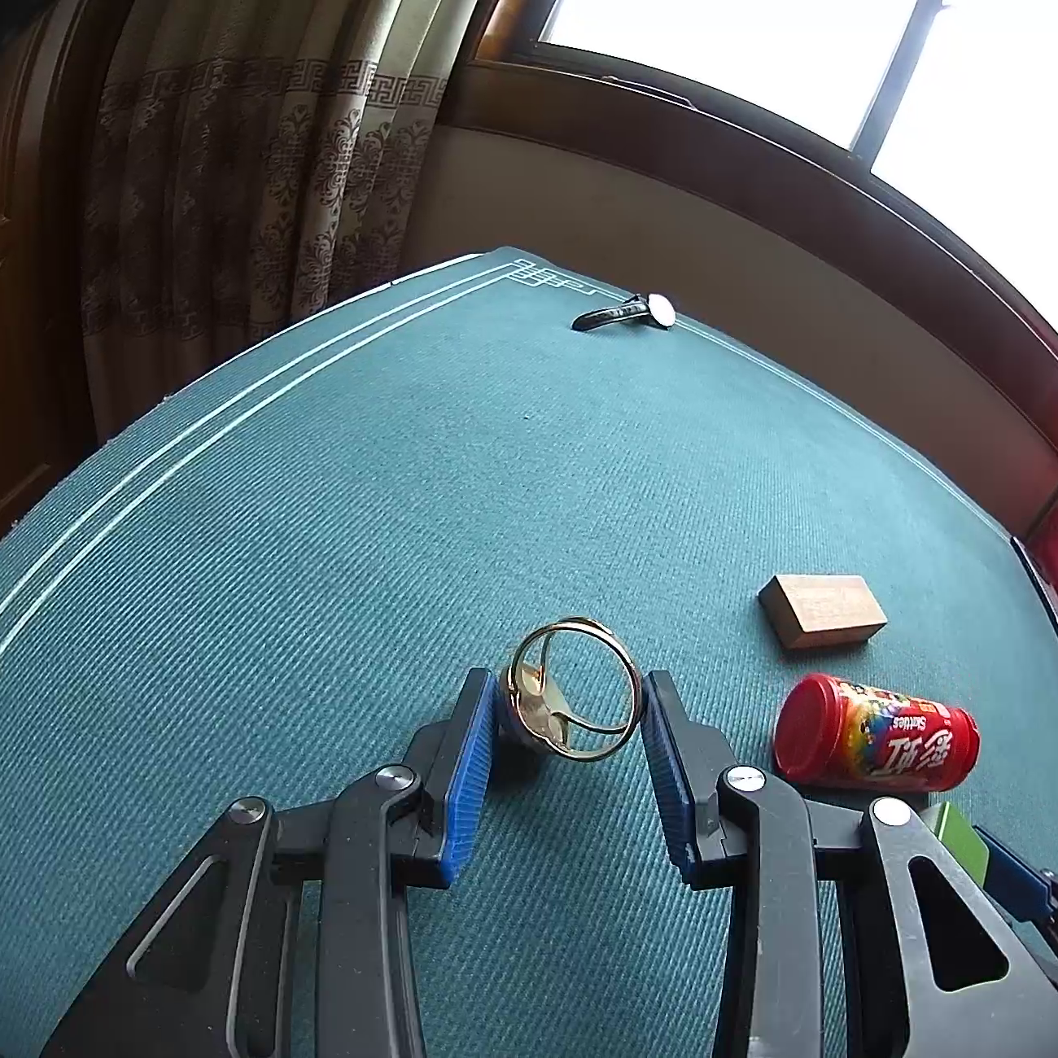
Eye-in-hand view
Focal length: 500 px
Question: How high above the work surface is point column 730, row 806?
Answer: about 5.2 cm

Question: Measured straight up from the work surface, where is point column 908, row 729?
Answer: about 2.9 cm

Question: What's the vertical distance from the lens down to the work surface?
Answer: about 12.2 cm

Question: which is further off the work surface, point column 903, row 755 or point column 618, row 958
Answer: point column 903, row 755

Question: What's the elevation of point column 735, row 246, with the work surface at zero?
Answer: about 7.4 cm

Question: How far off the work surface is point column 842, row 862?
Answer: about 6.0 cm

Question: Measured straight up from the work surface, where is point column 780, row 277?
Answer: about 6.6 cm

